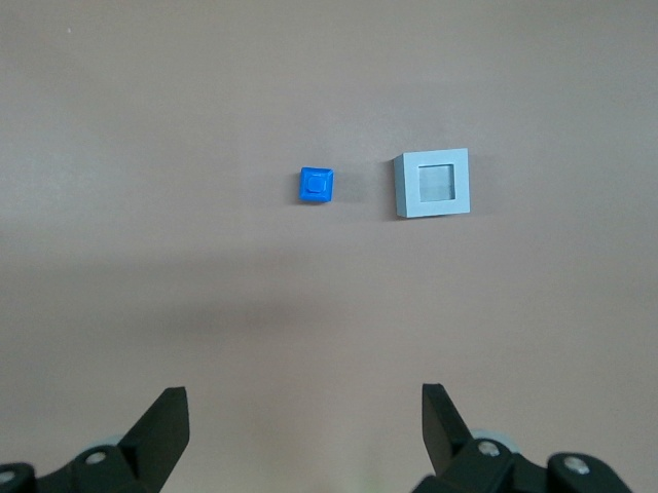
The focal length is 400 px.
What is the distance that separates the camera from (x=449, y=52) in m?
0.613

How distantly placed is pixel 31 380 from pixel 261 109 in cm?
58.6

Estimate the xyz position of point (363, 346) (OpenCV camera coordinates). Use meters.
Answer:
(0.049, 0.164, 0.654)

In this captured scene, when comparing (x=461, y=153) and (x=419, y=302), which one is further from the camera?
(x=419, y=302)

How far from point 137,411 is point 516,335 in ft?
2.119

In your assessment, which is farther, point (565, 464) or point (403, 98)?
point (403, 98)

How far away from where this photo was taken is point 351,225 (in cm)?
63.6

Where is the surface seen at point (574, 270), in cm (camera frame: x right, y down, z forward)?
(39.6, 3.9, 64.7)

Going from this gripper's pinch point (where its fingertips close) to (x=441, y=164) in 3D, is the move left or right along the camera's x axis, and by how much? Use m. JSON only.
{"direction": "right", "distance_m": 0.161}

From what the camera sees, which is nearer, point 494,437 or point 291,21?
point 291,21

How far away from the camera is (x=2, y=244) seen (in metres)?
0.629

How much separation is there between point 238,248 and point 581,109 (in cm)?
59.0

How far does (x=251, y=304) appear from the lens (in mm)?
644

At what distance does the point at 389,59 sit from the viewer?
0.613m

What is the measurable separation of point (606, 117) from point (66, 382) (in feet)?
3.215

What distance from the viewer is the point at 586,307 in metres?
0.654

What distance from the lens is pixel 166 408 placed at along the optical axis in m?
0.121

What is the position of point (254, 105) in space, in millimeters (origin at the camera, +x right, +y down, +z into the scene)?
(-123, -221, 616)

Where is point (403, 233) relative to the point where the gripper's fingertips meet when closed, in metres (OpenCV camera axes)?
(0.122, -0.075, 0.483)

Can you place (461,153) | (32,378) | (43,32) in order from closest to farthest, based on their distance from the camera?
(461,153) → (43,32) → (32,378)

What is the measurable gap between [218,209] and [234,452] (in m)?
0.412

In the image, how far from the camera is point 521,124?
2.051 ft

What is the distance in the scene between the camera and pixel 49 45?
0.602 m

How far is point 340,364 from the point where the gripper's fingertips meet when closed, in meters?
0.521

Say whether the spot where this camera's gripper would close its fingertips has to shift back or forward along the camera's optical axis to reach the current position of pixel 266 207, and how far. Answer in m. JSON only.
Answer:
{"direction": "forward", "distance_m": 0.476}

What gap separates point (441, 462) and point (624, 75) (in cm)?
73.6

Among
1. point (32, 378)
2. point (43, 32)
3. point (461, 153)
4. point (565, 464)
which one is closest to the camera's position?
point (565, 464)
